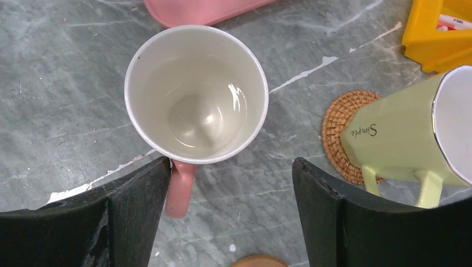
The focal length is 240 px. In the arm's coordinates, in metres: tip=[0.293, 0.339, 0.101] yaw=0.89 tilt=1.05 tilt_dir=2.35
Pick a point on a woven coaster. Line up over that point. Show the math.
Woven coaster: pixel (337, 132)
Spot straight below the gripper: (216, 166)
Error right in the image ≈ 0.130 m
Error up in the image ≈ 0.038 m
Image right, in the arm's axes = (cos(yaw), sin(yaw)) = (cos(0.89), sin(0.89)) = (0.629, 0.777)
Image up, in the arm's axes = (-sin(yaw), cos(yaw)) = (-0.777, 0.629)
Move = error right × image right + error up × image up = 0.130 × (0.629, 0.777) + 0.038 × (-0.777, 0.629) = (0.052, 0.125) m
New position = tip + move = (0.293, 0.339) + (0.052, 0.125) = (0.345, 0.464) m
Length of the move = √(0.052² + 0.125²) = 0.135 m
Lined up to begin with (within 0.02 m)? 0.135 ≥ 0.02, so no
